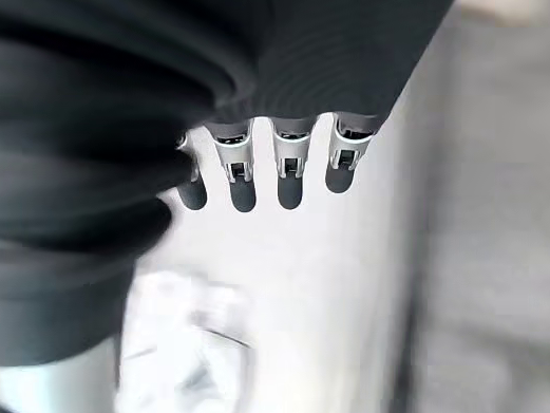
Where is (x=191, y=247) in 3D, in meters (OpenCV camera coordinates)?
(-0.139, 0.069, 0.554)

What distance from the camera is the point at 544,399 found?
48.3cm

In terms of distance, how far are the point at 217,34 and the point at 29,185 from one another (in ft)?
0.100

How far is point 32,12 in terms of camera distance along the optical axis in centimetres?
3.4

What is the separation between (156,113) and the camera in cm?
4.8

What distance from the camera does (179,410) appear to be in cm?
49.4

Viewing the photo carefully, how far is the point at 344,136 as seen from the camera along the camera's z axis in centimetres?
12.9

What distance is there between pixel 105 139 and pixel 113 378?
4.5 centimetres

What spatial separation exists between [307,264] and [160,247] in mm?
279

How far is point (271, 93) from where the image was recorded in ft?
0.224

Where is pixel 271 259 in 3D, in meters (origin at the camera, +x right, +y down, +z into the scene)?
(-0.005, 0.078, 0.482)

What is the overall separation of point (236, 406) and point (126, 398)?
20.7 centimetres

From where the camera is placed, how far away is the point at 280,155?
150 mm

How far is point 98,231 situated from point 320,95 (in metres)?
0.050

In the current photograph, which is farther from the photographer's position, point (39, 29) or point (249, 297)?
point (249, 297)

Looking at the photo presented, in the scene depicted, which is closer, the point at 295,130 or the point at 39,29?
the point at 39,29

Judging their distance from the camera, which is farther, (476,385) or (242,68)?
(476,385)

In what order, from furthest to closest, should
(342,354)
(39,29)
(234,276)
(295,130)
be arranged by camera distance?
(234,276), (342,354), (295,130), (39,29)

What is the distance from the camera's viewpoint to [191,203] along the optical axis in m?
0.196

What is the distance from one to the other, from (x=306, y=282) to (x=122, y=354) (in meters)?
0.340

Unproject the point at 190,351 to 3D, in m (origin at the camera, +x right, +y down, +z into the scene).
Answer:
(-0.131, 0.224, 0.504)

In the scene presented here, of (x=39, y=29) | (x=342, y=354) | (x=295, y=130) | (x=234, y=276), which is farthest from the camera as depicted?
(x=234, y=276)

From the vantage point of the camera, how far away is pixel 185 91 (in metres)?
0.049
